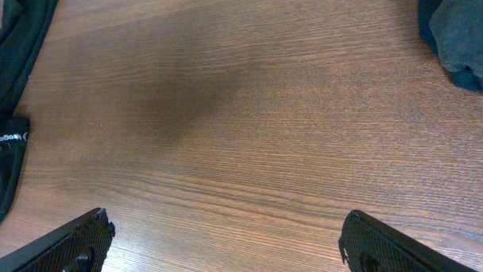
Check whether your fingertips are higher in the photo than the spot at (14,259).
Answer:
yes
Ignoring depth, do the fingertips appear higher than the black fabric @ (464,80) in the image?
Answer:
no
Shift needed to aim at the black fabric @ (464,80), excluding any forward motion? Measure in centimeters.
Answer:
20.3cm to the right; 1.7cm up
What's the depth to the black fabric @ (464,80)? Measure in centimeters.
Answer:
21.9cm
